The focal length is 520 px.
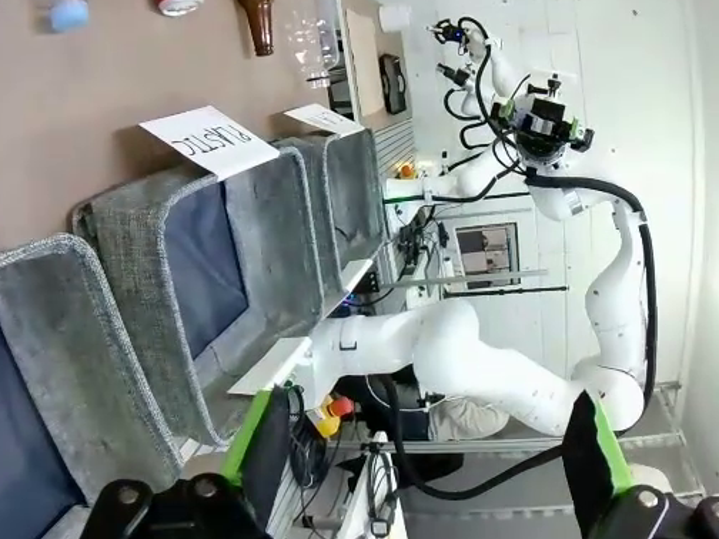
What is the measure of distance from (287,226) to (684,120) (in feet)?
12.38

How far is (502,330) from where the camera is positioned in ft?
14.40

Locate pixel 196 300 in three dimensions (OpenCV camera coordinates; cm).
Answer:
(-17.5, 3.2, 53.5)

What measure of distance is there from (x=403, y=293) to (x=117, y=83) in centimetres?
189.5

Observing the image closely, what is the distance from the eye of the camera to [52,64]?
34.9 cm

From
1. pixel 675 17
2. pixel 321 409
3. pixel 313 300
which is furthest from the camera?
pixel 675 17

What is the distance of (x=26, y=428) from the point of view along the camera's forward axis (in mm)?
311

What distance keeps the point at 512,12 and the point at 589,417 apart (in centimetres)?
379.9

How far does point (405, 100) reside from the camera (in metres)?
2.79

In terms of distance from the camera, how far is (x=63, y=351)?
32.7cm

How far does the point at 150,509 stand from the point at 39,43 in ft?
1.29

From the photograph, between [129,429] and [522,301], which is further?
[522,301]

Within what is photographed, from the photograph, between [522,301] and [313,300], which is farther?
[522,301]

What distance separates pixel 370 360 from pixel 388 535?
68.1 cm

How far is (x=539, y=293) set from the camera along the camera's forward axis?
4193 millimetres

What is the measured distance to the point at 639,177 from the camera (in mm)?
3483

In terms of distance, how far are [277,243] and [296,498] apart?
649mm

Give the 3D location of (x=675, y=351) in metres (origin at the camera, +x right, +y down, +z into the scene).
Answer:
(2.770, 0.717, 3.923)

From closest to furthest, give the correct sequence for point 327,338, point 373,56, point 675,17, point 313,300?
point 313,300 → point 327,338 → point 373,56 → point 675,17

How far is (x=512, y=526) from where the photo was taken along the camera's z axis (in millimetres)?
3329

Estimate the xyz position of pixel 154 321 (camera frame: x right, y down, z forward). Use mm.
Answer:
(-157, 39, 374)

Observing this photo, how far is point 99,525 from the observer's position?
90 mm

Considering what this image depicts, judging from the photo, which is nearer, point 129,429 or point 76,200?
point 129,429
